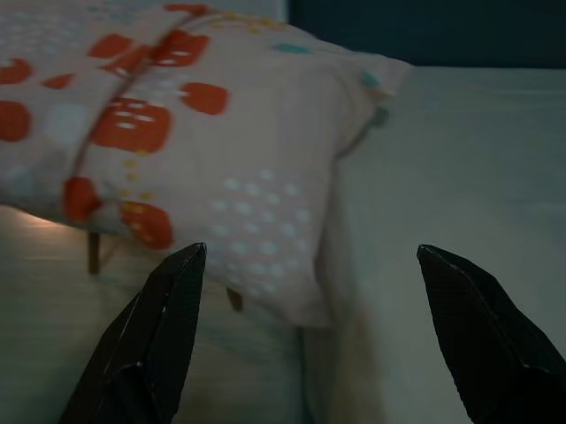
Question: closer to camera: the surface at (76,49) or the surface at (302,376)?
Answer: The surface at (76,49).

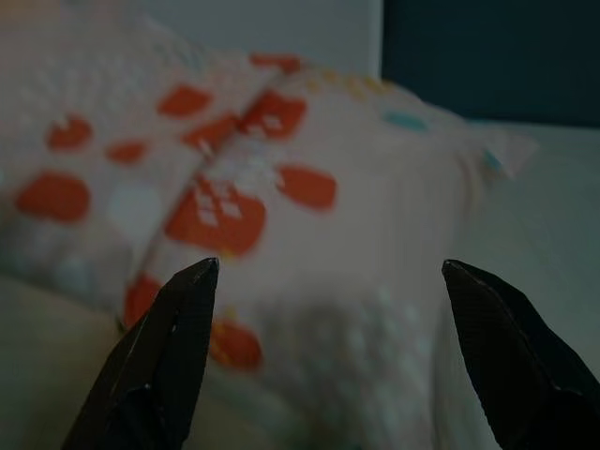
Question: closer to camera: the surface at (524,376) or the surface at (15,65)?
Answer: The surface at (524,376).

